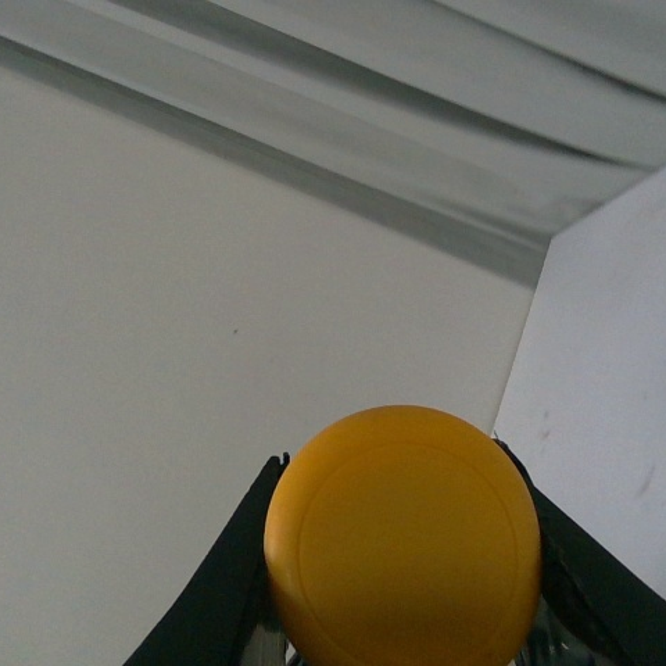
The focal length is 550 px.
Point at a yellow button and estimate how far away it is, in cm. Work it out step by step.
Pixel: (401, 534)
Opposite edges: (265, 536), (539, 536)
Span in the image = 539 - 265 = 274 px
Physical span ~ 3.6 cm
Depth = focal length * physical span / span in the image = 550 * 3.6 / 274 = 7.2 cm
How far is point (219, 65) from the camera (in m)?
0.64
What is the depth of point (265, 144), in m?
0.84
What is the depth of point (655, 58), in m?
0.49
